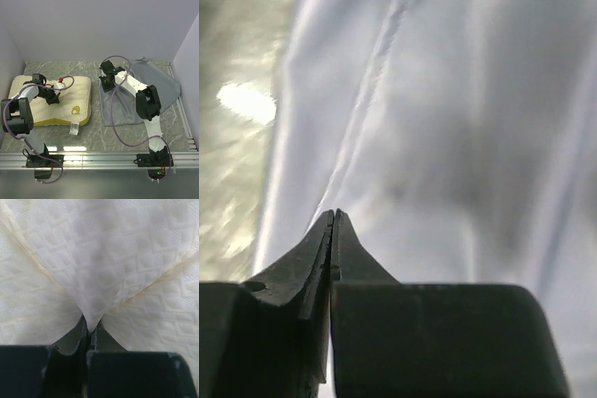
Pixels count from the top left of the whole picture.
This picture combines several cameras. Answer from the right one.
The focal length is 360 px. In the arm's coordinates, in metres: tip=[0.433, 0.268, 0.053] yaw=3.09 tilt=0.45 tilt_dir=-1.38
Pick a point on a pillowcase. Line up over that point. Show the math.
Pillowcase: pixel (459, 141)
Where the gripper would land: (345, 182)
Offset right in the image ≈ 0.053 m
Offset up in the image ≈ 0.024 m
Image right, in the arm's axes = (cos(yaw), sin(yaw)) = (cos(3.09), sin(3.09)) = (-0.999, 0.052)
Image up, in the arm's axes = (-sin(yaw), cos(yaw)) = (-0.052, -0.999)
Move = offset right × image right + offset up × image up = 0.053 × (-0.999, 0.052) + 0.024 × (-0.052, -0.999) = (-0.054, -0.021) m
Target = tip + move = (0.433, 0.268) + (-0.054, -0.021) = (0.379, 0.247) m
Length of the move = √((-0.054)² + (-0.021)²) = 0.058 m
Lined up before moving (within 0.02 m)? 0.058 ≥ 0.02, so no
